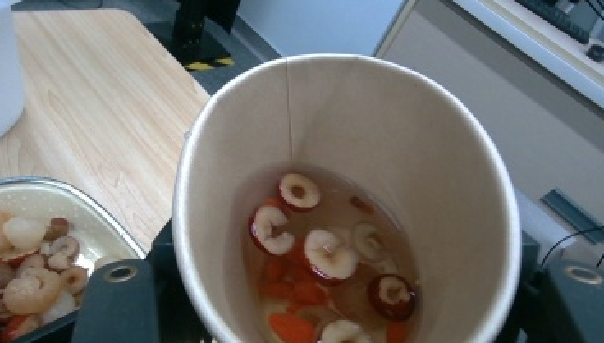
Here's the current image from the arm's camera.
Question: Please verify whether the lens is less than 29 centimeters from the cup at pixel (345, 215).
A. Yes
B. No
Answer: A

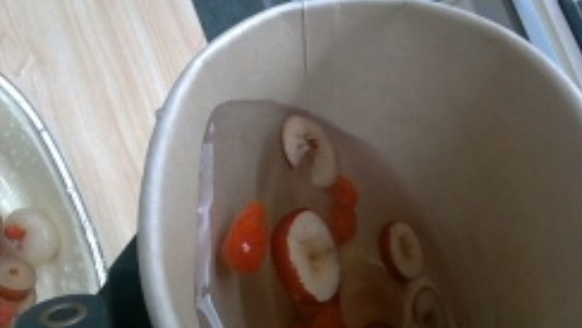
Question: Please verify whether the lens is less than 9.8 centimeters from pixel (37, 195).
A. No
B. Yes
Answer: A

